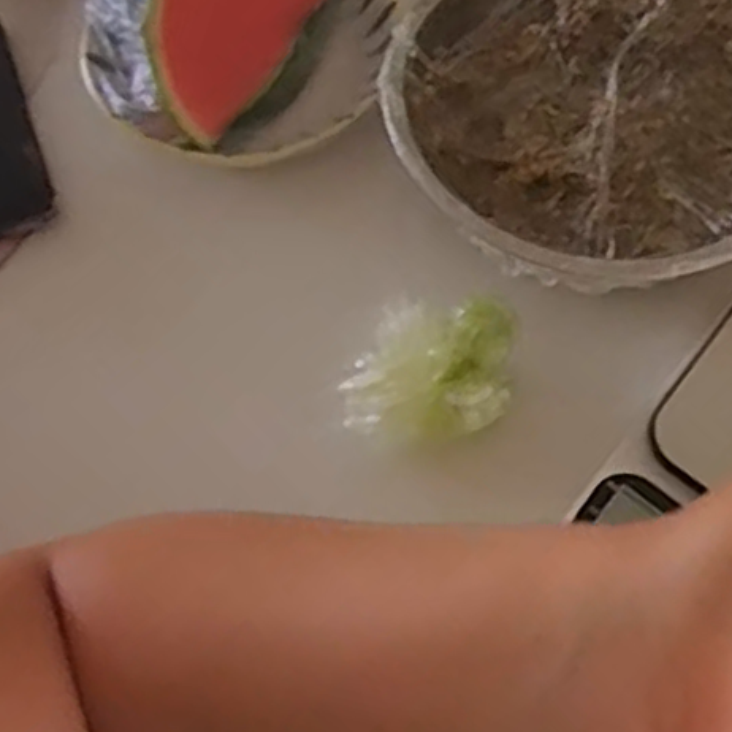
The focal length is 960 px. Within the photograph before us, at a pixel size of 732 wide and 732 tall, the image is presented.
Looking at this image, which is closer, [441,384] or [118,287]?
[441,384]

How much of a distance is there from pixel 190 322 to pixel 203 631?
251 mm

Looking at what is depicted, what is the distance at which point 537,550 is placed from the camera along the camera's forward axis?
278 millimetres

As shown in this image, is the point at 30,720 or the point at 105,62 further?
the point at 105,62

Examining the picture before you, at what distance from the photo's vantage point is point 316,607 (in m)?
0.312

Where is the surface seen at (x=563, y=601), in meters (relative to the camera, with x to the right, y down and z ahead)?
(0.053, 0.062, 0.261)

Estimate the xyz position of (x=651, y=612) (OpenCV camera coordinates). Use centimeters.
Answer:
(7.1, 6.0, 24.1)

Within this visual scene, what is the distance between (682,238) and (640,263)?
3.5cm

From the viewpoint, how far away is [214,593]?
33.0 cm

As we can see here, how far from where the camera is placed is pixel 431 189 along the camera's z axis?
1.429 ft

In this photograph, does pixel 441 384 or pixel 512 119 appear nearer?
pixel 441 384

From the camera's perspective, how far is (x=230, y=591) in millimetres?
327

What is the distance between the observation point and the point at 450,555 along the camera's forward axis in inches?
11.74

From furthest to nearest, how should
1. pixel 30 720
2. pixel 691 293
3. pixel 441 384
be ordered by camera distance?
pixel 691 293 > pixel 441 384 > pixel 30 720

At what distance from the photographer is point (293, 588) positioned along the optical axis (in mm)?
318

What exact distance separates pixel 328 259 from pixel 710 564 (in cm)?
35.4

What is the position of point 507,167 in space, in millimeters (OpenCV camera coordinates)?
(71, -99, 465)

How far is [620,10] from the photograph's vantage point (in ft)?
1.498

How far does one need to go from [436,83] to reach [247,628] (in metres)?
0.289

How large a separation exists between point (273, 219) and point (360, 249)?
0.054 metres

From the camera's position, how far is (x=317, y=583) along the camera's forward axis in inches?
12.38

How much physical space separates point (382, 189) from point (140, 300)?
145mm

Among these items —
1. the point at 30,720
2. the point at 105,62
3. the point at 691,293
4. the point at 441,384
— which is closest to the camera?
the point at 30,720
